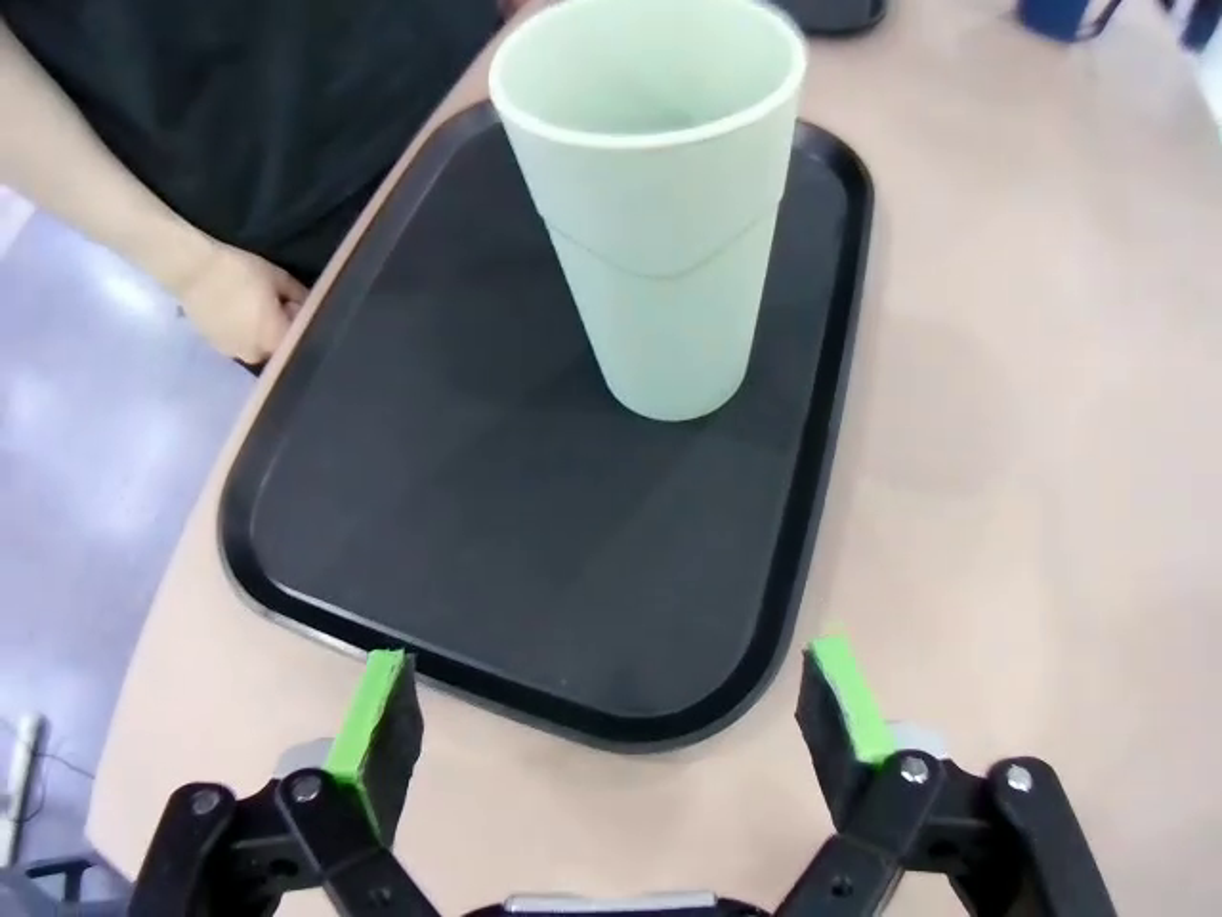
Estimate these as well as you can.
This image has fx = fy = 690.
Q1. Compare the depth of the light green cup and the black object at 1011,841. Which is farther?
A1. The light green cup

